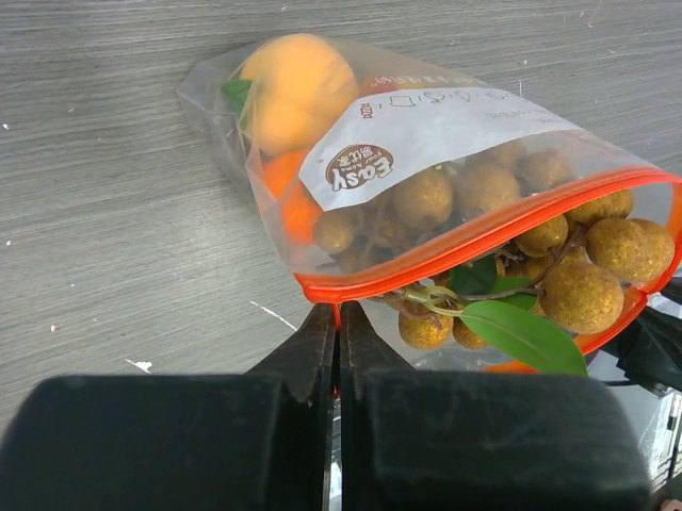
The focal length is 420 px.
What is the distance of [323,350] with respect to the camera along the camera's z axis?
0.094 metres

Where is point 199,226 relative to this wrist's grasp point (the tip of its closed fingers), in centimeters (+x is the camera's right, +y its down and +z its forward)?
(-10.5, -4.1, 16.8)

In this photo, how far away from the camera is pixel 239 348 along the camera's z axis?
0.362 metres

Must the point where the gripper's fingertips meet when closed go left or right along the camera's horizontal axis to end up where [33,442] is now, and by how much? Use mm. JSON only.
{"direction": "left", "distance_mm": 21}

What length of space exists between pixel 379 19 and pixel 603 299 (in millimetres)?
283

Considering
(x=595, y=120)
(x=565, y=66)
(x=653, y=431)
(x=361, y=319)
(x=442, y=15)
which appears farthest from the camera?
(x=653, y=431)

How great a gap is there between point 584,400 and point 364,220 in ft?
0.342

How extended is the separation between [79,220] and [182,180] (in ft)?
0.240

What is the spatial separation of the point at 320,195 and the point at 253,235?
0.669 feet

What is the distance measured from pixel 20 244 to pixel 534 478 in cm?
32.8

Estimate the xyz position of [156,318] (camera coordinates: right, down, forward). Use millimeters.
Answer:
(-144, 47, 322)

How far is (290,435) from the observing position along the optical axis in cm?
4.6

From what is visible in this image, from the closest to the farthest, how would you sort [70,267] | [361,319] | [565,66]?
1. [361,319]
2. [70,267]
3. [565,66]

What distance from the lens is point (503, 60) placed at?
39.8 centimetres

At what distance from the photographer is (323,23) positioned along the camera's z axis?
0.315m

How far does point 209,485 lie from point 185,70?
30.8cm

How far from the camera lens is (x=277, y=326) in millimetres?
372

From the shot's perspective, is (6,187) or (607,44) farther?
(607,44)

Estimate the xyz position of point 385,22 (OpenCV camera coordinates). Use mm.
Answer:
(35, -190, 336)

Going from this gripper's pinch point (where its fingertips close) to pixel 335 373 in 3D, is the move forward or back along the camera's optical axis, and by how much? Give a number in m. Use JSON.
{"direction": "back", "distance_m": 0.053}

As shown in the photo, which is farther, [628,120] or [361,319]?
[628,120]

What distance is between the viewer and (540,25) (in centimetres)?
40.6

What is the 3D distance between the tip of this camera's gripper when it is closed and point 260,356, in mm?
245

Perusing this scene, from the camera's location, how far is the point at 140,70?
0.891 feet

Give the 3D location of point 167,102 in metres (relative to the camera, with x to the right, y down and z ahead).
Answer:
(-0.119, -0.106, 0.284)

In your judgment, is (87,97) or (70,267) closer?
(87,97)

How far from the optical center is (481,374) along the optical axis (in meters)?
0.035
